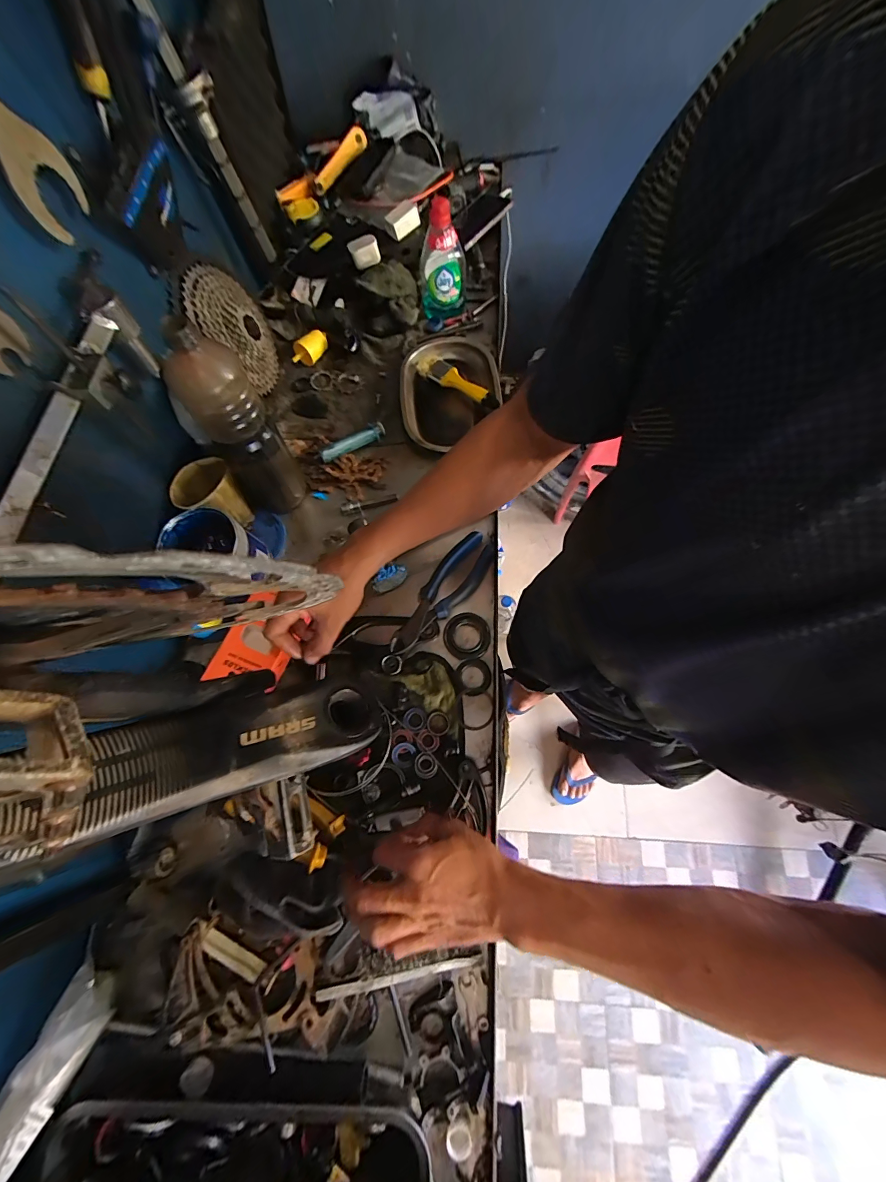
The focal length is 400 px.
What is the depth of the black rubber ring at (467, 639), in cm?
52.6
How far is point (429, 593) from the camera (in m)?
0.53
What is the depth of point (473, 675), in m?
0.51
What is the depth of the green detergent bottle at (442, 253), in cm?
64.7
